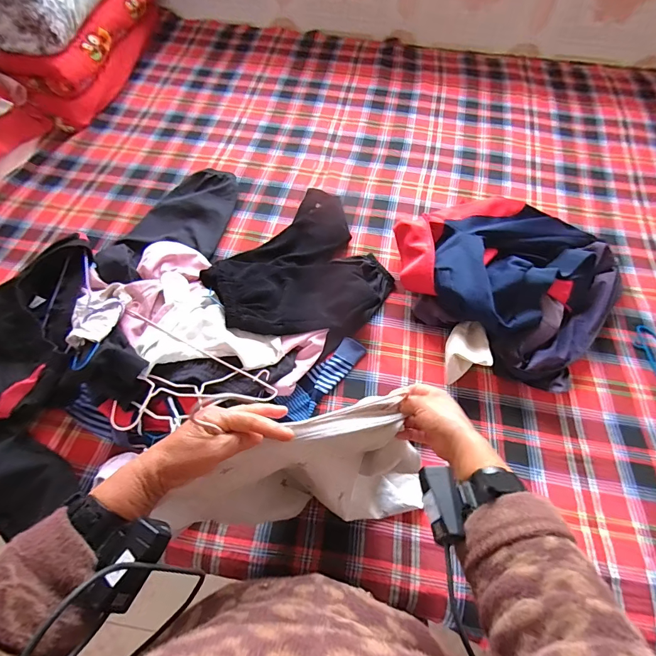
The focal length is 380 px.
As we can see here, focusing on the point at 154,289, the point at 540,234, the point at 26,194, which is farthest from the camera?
the point at 26,194

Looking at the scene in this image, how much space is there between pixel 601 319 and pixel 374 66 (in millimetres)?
1165

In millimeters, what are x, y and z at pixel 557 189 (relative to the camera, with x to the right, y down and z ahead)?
(677, -408, 1122)

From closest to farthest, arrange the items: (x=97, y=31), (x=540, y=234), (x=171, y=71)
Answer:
(x=540, y=234) < (x=97, y=31) < (x=171, y=71)

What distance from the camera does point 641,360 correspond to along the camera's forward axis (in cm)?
85.0

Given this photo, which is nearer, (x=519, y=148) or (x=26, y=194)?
(x=26, y=194)

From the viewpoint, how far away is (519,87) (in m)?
1.332

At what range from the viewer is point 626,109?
1276mm

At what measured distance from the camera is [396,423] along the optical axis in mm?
497

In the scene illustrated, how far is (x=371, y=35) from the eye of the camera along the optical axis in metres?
1.488

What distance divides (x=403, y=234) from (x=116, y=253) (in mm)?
664

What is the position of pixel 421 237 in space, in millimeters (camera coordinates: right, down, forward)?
(214, -208, 873)

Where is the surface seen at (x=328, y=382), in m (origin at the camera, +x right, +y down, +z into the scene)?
(0.001, 0.115, 0.799)

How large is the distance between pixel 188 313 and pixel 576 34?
169.7 centimetres

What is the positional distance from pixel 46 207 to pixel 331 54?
1.099 meters

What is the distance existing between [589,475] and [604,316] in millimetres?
353

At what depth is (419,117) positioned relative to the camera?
50.02 inches

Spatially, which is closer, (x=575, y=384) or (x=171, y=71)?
(x=575, y=384)

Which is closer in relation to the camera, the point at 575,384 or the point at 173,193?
the point at 575,384

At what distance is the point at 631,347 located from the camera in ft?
2.839

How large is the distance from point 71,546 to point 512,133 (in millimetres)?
1461

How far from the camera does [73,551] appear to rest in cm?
30.4

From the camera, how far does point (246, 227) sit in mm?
1024
